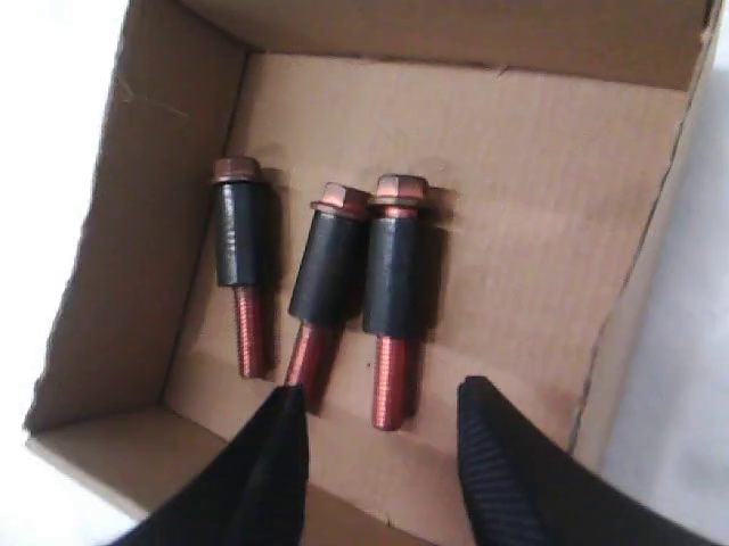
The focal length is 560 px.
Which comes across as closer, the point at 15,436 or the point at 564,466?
the point at 564,466

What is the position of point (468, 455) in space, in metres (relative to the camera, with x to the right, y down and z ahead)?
(0.018, 0.039, 0.106)

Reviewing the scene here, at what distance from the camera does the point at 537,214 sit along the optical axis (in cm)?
16.8

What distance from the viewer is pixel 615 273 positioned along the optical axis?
0.16 m

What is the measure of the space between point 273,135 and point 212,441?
11.6 cm

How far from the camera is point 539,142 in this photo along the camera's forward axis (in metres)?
0.17

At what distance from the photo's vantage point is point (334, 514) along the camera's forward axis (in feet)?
0.58

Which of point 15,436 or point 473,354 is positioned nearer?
point 473,354

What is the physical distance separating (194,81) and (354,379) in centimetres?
12.2

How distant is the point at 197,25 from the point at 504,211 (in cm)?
12.8

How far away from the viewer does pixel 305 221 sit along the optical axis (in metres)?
0.20

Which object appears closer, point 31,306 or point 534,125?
point 534,125

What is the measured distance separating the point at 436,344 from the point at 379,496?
0.05 m

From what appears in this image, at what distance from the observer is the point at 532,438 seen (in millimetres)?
89

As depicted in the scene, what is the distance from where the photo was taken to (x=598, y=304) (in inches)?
6.25

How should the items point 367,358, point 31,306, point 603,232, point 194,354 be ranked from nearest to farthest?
point 603,232 → point 367,358 → point 194,354 → point 31,306

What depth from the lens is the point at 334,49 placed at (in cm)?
19.9

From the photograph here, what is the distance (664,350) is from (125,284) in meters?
0.17

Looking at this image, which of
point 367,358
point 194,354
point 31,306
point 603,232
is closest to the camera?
point 603,232

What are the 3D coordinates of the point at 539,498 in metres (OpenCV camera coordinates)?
(0.022, 0.032, 0.073)

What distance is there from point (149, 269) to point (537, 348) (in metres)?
0.14

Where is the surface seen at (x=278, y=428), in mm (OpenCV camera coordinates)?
(-16, 31, 97)

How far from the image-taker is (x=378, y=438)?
0.600 ft
